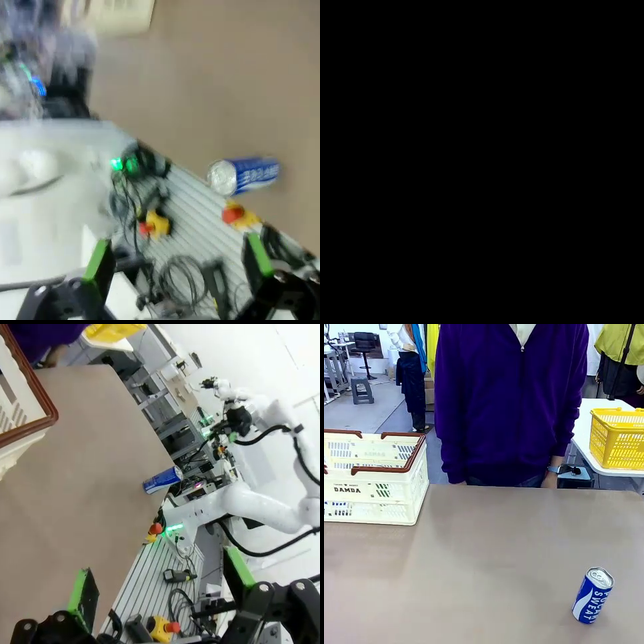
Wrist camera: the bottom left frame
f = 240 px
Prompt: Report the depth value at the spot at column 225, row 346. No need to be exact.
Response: Approximately 3.7 m.

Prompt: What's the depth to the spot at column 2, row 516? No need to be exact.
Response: Approximately 0.3 m.

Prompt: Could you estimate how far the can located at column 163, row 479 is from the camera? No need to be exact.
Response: Approximately 0.8 m.

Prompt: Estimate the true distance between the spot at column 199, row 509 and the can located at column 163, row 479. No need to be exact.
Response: Approximately 0.3 m.

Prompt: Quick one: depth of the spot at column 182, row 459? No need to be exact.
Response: Approximately 2.9 m.

